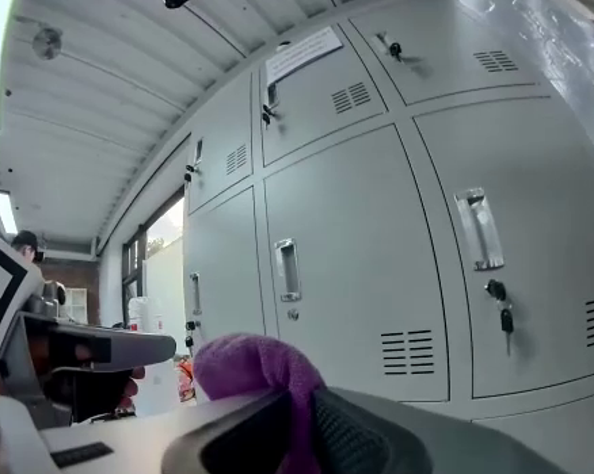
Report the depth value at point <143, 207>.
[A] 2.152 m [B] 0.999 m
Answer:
[A]
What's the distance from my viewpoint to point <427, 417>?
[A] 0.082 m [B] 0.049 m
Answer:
[B]
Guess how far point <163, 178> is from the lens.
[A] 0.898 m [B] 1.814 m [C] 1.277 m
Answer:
[B]
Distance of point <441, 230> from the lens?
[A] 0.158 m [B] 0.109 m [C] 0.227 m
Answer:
[C]
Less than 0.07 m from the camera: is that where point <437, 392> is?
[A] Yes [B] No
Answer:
[B]
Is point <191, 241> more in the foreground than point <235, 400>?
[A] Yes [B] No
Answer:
[B]
